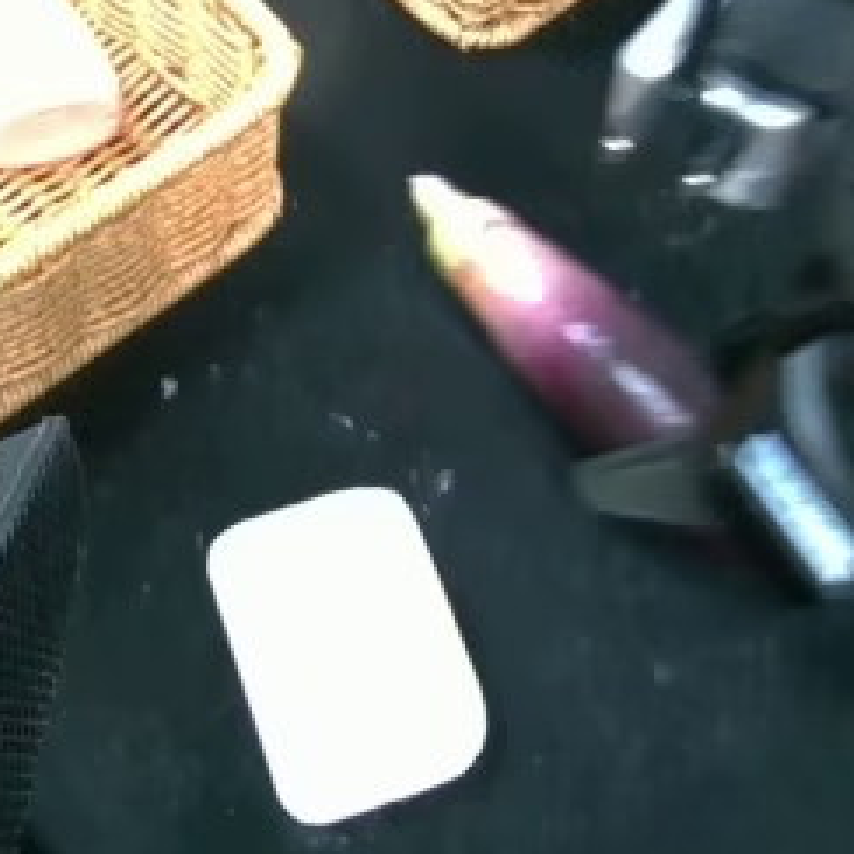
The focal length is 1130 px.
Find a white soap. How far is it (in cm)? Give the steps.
Position in the image: (365, 694)
Endpoints: (303, 506), (397, 799)
Span in the image = √((397 - 303)² + (799 - 506)²) = 308 px
Actual span ≈ 8.5 cm
Distance = focal length × actual span / span in the image = 1130 × 8.5 / 308 = 31.2 cm
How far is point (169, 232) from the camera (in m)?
0.34
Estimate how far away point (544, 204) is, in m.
0.41
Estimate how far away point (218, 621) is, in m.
0.33
